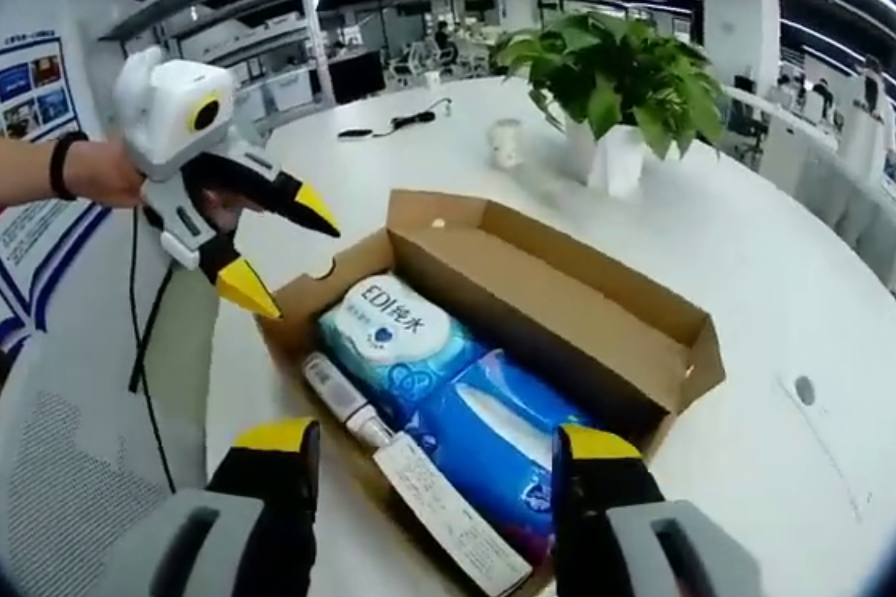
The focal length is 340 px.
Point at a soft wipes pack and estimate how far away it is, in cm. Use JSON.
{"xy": [402, 346], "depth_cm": 24.7}
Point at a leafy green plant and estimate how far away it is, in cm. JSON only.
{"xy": [607, 69], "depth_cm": 36.0}
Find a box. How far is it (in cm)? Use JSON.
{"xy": [604, 333], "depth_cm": 23.3}
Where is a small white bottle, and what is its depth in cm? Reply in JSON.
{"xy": [330, 384], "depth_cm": 26.3}
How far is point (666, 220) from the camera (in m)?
0.434
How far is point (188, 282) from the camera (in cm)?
182.9
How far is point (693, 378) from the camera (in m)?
0.173
